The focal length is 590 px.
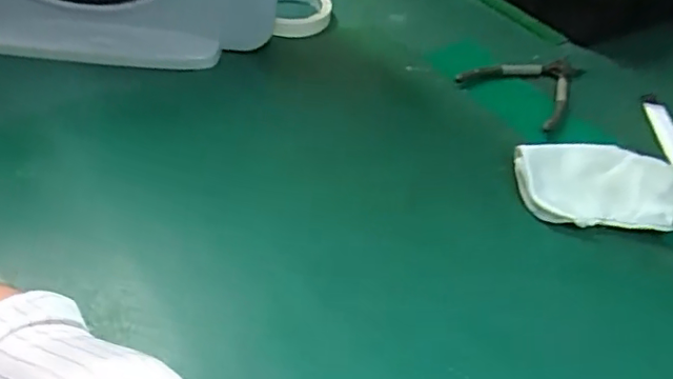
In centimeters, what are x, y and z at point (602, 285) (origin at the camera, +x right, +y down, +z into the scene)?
(19.1, 7.1, 43.3)

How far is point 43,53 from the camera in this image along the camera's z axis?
0.575 metres

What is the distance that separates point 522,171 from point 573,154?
0.042m

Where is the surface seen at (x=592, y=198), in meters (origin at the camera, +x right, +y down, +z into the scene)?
(0.200, 0.009, 0.478)

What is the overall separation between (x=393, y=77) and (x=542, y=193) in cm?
19.4

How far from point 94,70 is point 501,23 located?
462 millimetres

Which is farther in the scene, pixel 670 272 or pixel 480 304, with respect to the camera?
pixel 670 272

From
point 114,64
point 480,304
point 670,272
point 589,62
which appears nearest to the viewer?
point 480,304

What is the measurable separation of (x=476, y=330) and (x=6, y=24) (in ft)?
1.686

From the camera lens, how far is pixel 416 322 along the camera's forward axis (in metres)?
0.396

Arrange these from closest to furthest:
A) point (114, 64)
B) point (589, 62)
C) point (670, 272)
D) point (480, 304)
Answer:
point (480, 304), point (670, 272), point (114, 64), point (589, 62)

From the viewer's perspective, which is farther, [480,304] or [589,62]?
[589,62]

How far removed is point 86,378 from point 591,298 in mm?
341

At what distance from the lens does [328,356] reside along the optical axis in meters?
0.379

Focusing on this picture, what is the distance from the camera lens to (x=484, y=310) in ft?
1.331

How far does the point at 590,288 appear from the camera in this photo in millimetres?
428

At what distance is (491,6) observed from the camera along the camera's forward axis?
743 millimetres

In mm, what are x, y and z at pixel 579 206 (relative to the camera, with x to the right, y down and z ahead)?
(189, 16, 474)

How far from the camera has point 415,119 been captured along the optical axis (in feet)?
1.799

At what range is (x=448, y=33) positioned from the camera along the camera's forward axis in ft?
2.435

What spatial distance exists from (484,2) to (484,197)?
34.4 cm

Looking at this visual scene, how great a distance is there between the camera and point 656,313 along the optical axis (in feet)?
1.375
